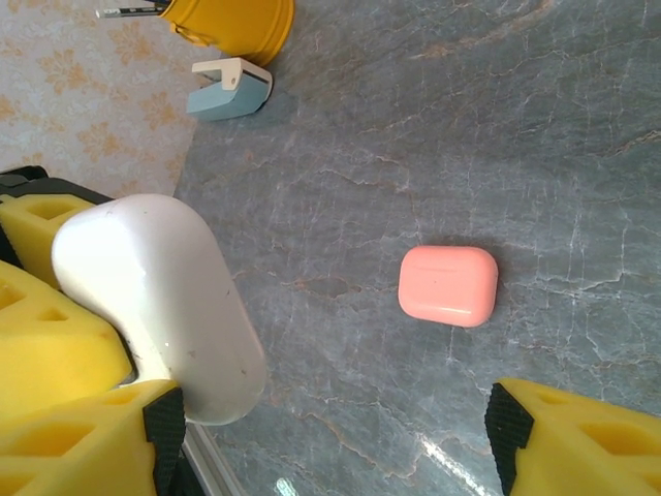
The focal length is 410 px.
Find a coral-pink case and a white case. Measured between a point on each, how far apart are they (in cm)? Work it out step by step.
Coral-pink case: pixel (448, 285), depth ≈ 22.5 cm
White case: pixel (155, 300), depth ≈ 8.2 cm
Gap across the image ≈ 10.1 cm
Depth gap = 22.5 - 8.2 = 14.3 cm
Straight-line distance = √(gap across the image² + depth gap²) = √(10.1² + 14.3²) = 17.5 cm
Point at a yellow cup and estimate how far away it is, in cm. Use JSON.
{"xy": [232, 23], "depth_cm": 40.7}
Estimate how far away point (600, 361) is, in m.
0.186
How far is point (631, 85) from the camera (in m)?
0.197
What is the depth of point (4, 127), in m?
0.504
